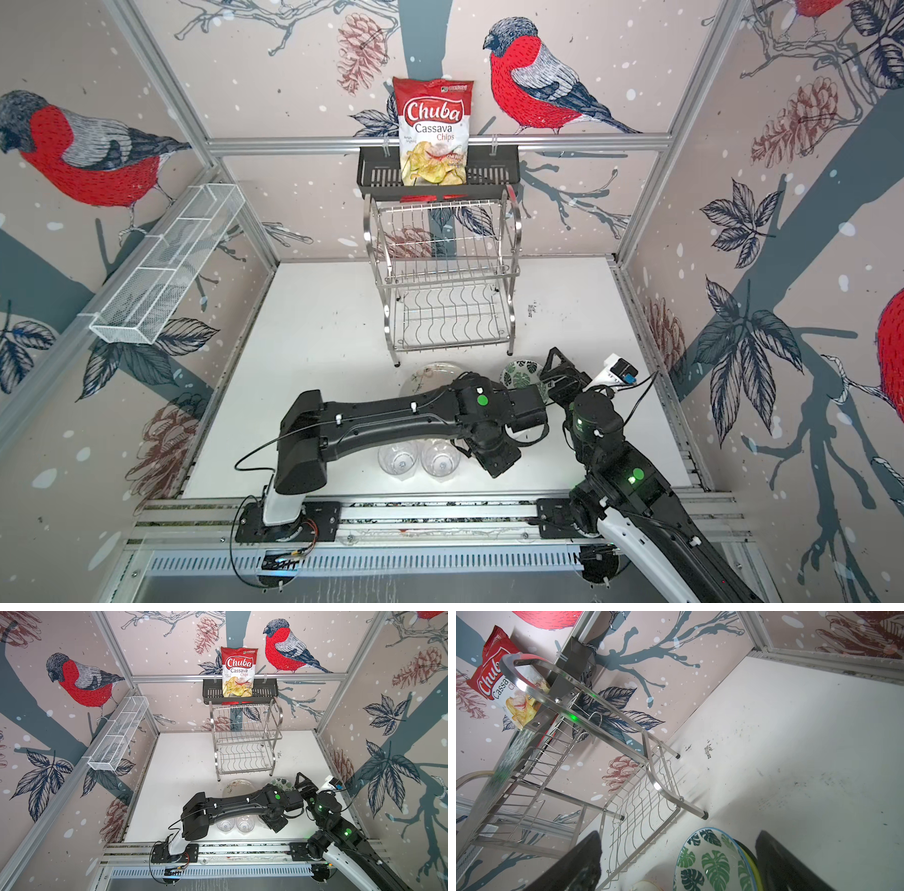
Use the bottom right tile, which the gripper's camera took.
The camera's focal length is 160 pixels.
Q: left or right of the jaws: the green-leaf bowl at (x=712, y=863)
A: right
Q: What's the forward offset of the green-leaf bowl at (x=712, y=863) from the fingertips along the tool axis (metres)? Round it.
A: 0.08
